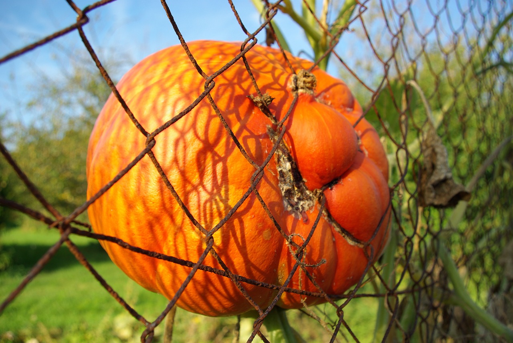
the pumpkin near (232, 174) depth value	415 mm
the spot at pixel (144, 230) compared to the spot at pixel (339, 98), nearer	the spot at pixel (144, 230)
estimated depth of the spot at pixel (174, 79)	446 mm
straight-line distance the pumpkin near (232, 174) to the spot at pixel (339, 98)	181 mm
